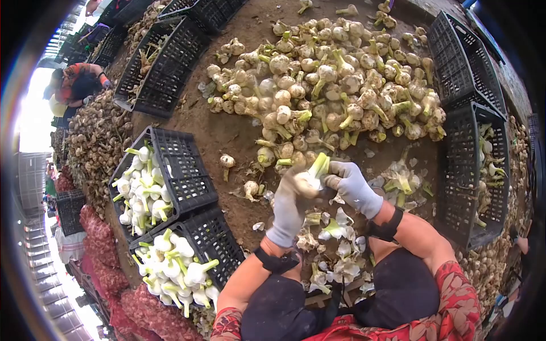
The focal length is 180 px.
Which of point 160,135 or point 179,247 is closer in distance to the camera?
point 179,247

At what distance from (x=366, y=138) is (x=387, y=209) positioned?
0.30m

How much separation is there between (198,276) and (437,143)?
88.9 cm

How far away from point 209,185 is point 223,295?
40.9 cm

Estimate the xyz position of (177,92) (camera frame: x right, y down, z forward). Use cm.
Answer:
(-45.3, -39.8, 61.0)

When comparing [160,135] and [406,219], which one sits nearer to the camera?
[406,219]

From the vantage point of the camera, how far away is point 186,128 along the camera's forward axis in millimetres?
633

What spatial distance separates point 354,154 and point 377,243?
284 millimetres

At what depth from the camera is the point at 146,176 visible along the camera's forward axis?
0.45 meters

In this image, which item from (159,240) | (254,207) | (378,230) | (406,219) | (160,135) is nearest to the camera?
(406,219)

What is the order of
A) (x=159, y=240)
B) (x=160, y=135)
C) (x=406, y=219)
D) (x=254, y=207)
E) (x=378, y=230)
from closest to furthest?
(x=406, y=219), (x=378, y=230), (x=159, y=240), (x=160, y=135), (x=254, y=207)

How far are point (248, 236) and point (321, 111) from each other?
499 millimetres

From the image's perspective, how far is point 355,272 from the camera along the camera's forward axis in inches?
20.43

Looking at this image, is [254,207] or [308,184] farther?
[254,207]

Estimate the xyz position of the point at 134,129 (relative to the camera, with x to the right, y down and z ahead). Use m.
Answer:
(-0.829, -0.300, 0.713)

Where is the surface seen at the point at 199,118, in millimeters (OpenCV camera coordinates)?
(-321, -253, 623)

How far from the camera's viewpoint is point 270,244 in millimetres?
334

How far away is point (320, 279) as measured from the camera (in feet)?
1.87

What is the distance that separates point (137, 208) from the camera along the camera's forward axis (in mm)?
425

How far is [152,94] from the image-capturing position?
0.49 metres

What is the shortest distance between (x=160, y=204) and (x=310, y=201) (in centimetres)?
42.2

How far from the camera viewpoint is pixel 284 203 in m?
0.33

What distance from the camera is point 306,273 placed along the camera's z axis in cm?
59.6
